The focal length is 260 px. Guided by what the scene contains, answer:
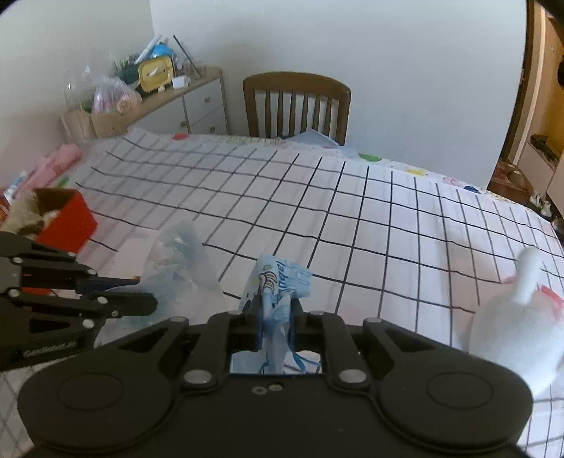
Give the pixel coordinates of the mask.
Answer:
(282,282)

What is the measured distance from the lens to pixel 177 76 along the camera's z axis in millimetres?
882

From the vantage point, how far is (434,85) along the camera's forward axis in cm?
74.0

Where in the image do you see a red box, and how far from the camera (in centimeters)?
(69, 222), 26.4 centimeters

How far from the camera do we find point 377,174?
14.41 inches

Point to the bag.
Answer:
[183,268]

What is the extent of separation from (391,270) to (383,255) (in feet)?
0.064

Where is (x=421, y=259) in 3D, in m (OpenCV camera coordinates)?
(0.157, 0.020, 0.254)

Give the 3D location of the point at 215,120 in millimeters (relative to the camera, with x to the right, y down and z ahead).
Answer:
(-260, -515, 1021)

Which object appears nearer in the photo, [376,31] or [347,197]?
[347,197]

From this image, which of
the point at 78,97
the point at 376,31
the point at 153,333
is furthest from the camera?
the point at 376,31

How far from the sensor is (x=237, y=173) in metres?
0.380

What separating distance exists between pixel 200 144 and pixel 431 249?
0.425 meters

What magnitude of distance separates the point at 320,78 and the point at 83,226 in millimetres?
846

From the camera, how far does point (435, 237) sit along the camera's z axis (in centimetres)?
27.4

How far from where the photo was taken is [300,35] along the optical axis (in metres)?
0.777

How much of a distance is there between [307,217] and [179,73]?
3.248ft

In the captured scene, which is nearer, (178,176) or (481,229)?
(481,229)

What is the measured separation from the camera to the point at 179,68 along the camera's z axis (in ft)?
2.873

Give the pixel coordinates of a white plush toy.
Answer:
(518,324)

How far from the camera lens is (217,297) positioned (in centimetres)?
23.6
